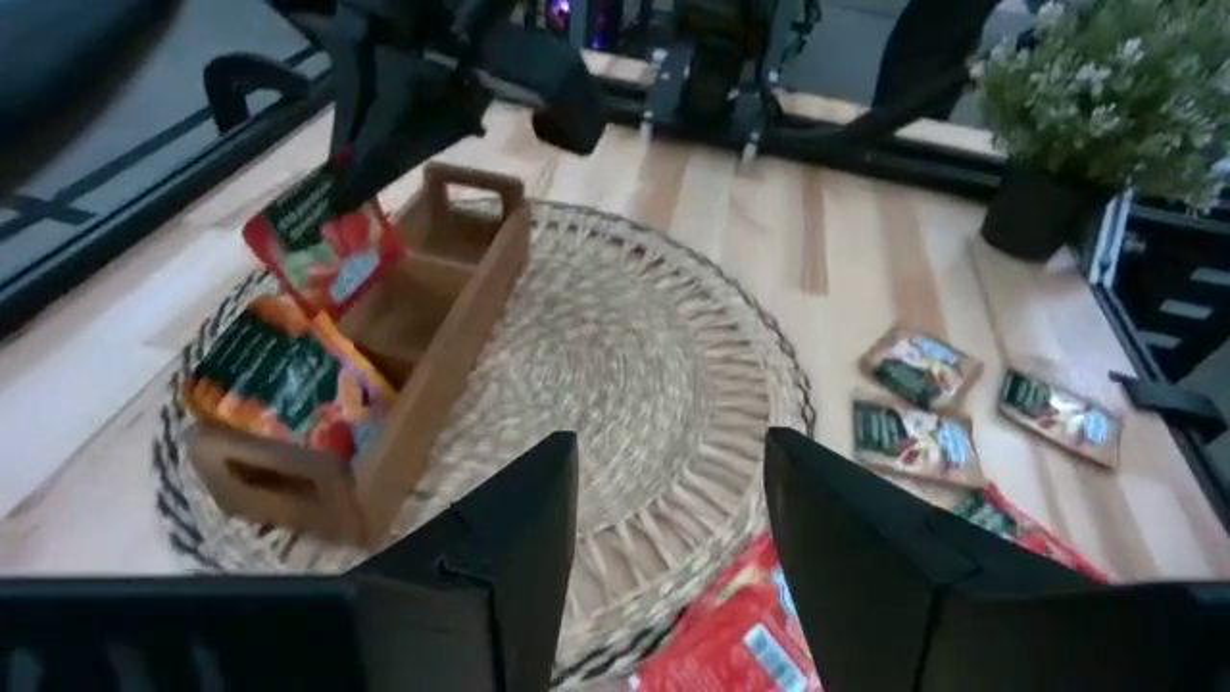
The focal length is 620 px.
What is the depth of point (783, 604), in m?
0.289
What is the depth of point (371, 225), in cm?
32.4
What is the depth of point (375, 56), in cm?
27.5
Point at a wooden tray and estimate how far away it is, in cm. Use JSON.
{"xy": [419, 323], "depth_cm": 39.2}
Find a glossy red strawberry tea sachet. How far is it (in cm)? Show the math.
Location: (327, 252)
Edges: (278, 282), (374, 201)
Size in pixels = √((374 − 278)² + (282 − 201)²) = 126 px
True size ≈ 6.3 cm
Distance from the camera = focal length × true size ÷ size in pixels = 620 × 6.3 ÷ 126 = 31.0 cm
